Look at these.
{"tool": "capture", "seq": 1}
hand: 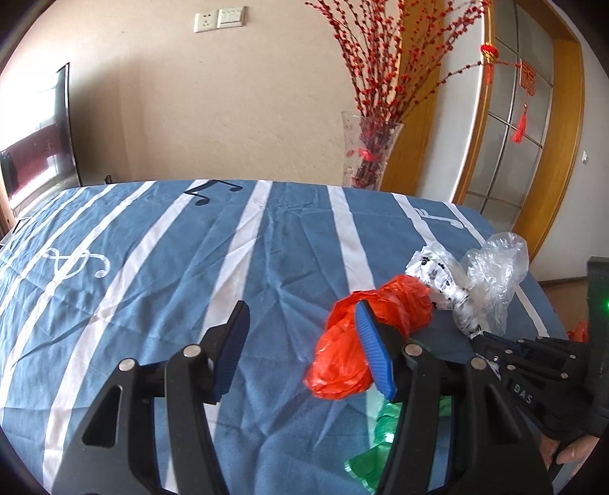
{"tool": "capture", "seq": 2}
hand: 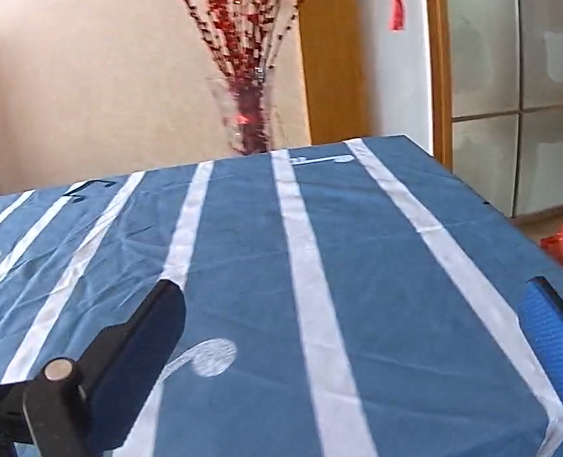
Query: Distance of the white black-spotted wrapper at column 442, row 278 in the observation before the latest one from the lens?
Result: Around 8.0 inches.
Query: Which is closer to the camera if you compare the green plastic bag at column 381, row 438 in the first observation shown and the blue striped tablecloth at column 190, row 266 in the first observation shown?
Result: Pretty sure it's the green plastic bag.
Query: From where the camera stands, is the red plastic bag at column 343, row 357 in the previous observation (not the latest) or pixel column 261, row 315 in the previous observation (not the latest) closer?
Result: The nearer one is the red plastic bag at column 343, row 357 in the previous observation (not the latest).
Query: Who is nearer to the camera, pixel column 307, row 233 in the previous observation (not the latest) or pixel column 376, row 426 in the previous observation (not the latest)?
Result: That's pixel column 376, row 426 in the previous observation (not the latest).
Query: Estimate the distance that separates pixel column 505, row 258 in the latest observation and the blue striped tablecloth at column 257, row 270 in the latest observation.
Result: The distance is about 9.1 inches.
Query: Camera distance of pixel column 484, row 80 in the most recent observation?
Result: I'd say 52.2 inches.
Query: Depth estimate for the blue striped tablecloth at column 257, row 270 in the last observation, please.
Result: The blue striped tablecloth at column 257, row 270 in the last observation sits about 15.1 inches away.
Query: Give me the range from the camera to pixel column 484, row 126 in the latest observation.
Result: Roughly 55.6 inches.
